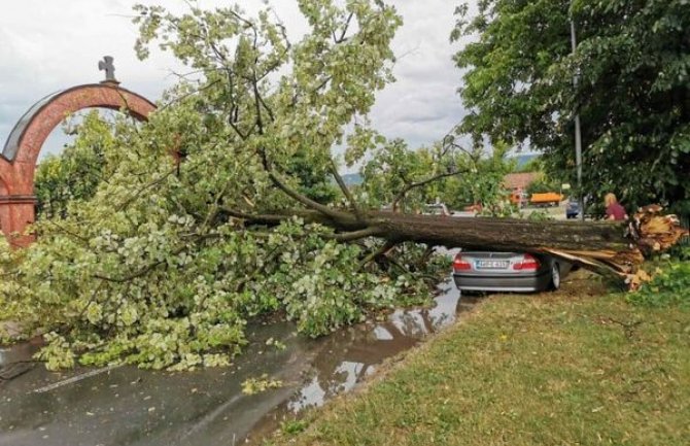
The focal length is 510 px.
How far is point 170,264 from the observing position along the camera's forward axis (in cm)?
699

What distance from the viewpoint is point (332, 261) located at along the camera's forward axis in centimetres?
765

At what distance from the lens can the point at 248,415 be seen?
181 inches

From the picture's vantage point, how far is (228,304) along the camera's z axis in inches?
271

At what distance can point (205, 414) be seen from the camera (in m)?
4.66

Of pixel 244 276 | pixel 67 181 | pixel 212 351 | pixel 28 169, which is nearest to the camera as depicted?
pixel 212 351

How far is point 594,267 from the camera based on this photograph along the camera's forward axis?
25.6 ft

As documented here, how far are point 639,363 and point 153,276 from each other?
5891 millimetres

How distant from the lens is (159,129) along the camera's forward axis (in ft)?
26.7

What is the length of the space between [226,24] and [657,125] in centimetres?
770

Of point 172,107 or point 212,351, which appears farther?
point 172,107

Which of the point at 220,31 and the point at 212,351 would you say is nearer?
the point at 212,351

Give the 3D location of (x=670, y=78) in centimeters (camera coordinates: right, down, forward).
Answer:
(521, -231, 816)

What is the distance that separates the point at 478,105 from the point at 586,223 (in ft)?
24.2

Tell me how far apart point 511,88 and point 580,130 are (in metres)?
3.17

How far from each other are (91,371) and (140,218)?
230 centimetres

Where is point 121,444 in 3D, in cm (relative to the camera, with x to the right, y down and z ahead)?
(-183, 181, 416)

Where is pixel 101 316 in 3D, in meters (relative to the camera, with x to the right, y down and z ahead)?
(-3.15, 1.21, 6.59)

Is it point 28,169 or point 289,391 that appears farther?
point 28,169

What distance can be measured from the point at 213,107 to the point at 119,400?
5047mm

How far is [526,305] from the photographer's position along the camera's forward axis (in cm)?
745

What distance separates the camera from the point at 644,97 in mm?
9812

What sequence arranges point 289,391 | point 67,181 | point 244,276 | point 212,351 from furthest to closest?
point 67,181 > point 244,276 > point 212,351 > point 289,391
